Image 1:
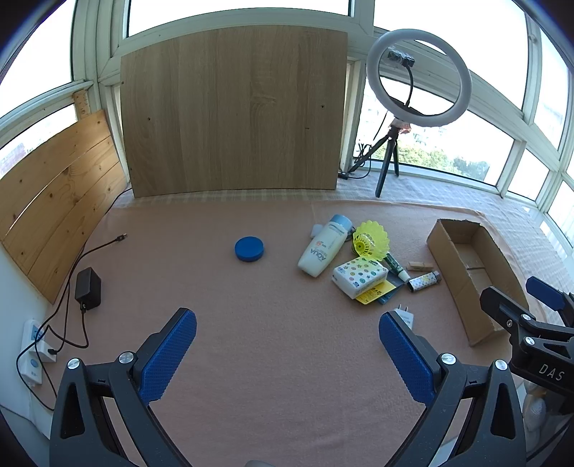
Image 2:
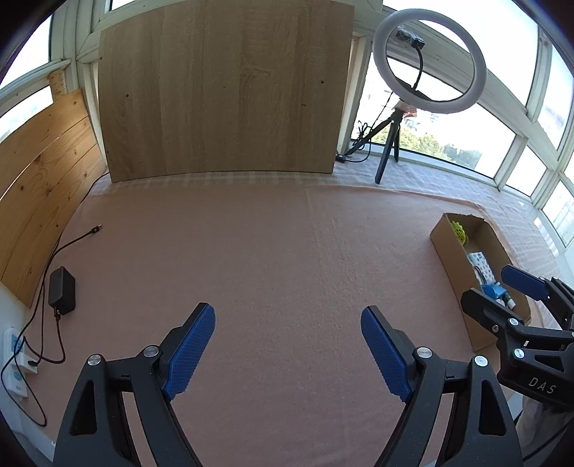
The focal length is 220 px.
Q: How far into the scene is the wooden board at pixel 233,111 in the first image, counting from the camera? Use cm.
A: 38.8
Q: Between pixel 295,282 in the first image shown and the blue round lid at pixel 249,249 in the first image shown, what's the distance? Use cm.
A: 9.3
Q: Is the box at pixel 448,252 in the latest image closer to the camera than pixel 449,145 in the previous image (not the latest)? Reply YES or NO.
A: YES
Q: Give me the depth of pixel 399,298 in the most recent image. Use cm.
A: 29.9
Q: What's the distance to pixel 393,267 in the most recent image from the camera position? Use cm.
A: 33.6
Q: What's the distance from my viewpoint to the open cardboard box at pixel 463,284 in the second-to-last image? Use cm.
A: 29.1
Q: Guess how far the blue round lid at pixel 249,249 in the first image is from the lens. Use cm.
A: 35.8
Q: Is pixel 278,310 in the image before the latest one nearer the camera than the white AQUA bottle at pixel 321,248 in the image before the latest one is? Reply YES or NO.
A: YES
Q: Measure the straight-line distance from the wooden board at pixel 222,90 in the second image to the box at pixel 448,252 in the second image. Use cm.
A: 50.5
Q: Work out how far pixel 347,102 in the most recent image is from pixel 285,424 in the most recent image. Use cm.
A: 60.6
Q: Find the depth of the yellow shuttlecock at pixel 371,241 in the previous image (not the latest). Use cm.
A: 34.1
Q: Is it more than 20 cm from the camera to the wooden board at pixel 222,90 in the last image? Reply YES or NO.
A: YES
